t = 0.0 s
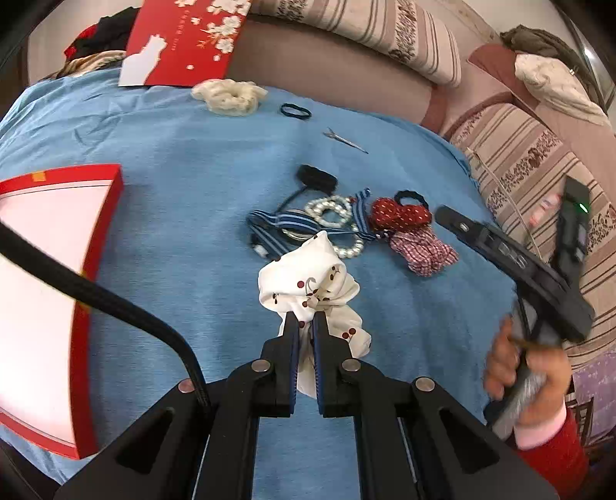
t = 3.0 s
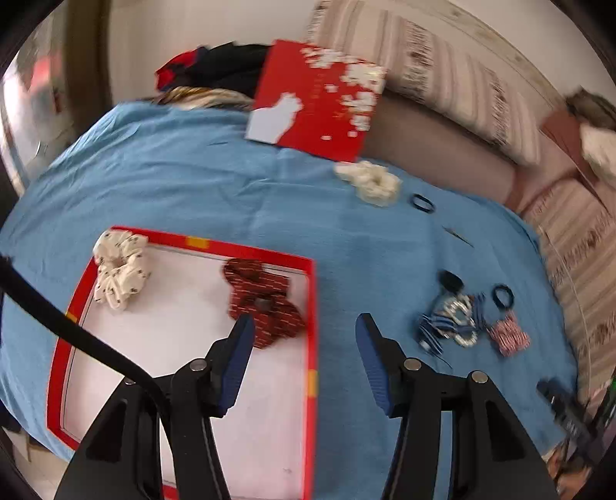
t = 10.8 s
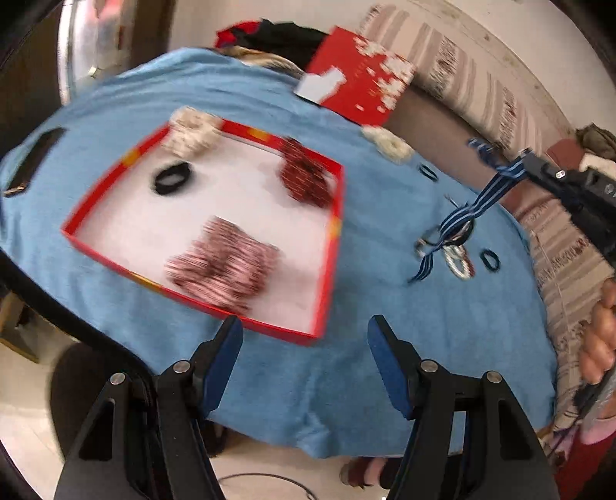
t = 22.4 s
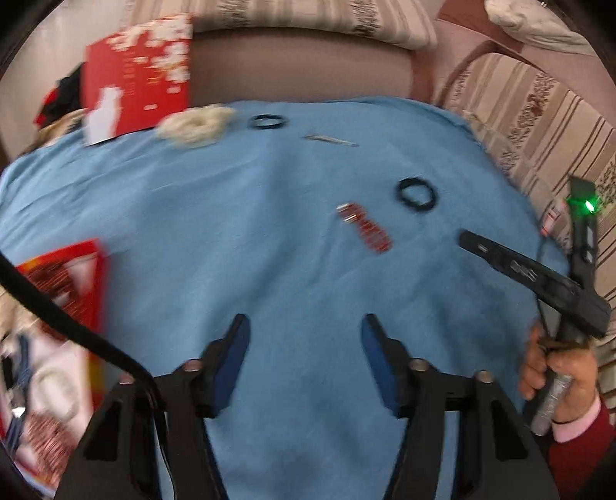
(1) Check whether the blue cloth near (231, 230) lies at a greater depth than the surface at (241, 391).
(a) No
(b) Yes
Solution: b
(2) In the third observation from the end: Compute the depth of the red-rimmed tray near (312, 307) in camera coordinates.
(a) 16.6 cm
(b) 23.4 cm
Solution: b
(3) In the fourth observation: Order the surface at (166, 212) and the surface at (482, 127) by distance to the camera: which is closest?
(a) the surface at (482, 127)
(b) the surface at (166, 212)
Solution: b
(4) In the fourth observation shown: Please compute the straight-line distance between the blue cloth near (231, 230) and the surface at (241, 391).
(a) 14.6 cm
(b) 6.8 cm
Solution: a
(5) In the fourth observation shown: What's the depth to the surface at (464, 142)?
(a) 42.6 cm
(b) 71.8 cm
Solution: a
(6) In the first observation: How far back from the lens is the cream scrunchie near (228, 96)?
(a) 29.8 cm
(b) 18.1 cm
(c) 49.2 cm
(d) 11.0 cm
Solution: a
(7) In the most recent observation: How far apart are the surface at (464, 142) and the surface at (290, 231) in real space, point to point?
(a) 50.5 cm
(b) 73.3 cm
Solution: a
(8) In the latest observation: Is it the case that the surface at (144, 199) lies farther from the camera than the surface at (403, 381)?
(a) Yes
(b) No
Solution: a
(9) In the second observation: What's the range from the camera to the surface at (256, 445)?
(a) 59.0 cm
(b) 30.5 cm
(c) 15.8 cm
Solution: c
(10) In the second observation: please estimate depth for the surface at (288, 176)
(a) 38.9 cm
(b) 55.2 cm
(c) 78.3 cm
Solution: a
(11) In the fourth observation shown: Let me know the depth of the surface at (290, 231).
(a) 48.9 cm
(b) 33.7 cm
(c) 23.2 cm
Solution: c
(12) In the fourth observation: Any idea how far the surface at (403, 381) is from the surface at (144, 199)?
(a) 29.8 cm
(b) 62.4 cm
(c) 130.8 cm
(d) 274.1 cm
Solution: a
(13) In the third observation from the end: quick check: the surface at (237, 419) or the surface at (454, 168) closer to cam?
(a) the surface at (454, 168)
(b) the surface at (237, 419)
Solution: b
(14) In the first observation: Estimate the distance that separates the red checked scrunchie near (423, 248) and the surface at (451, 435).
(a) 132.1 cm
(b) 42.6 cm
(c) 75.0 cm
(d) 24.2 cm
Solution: d
